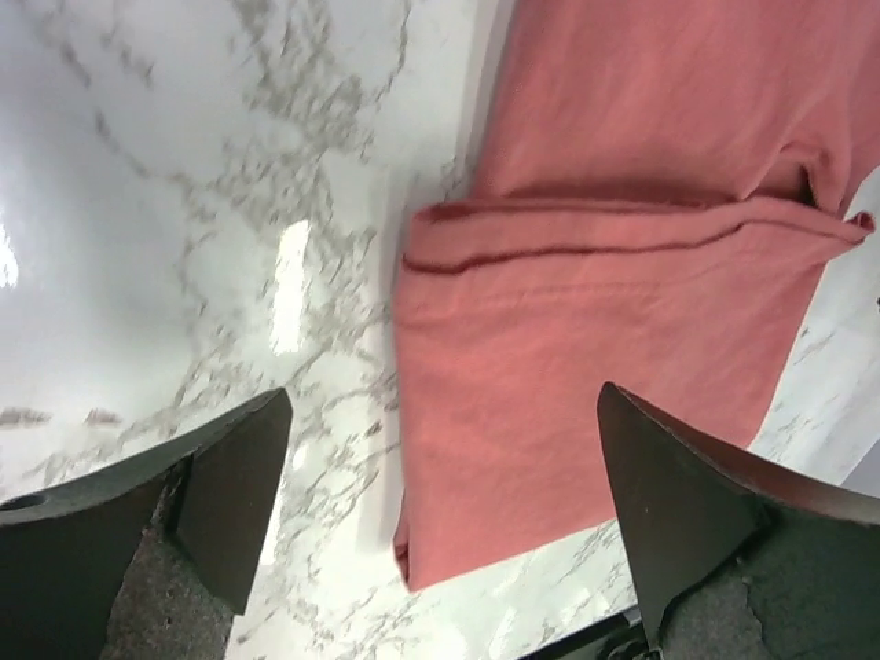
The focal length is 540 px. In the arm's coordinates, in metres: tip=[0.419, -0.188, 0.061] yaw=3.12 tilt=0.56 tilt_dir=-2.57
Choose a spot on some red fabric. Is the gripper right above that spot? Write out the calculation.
Red fabric: pixel (679, 150)
Going straight down, the gripper lands at: (389, 333)
Gap right in the image ≈ 0.106 m
Gap up in the image ≈ 0.048 m
Image right, in the arm's axes = (cos(yaw), sin(yaw)) = (cos(3.12), sin(3.12)) = (-1.000, 0.022)
Image up, in the arm's axes = (-sin(yaw), cos(yaw)) = (-0.022, -1.000)
Move = gap right × image right + gap up × image up = 0.106 × (-1.000, 0.022) + 0.048 × (-0.022, -1.000) = (-0.107, -0.046) m
New position = tip + move = (0.419, -0.188) + (-0.107, -0.046) = (0.312, -0.234) m
Length of the move = √((-0.107)² + (-0.046)²) = 0.116 m
Lined up (within 0.02 m)? 0.116 ≥ 0.02, so no
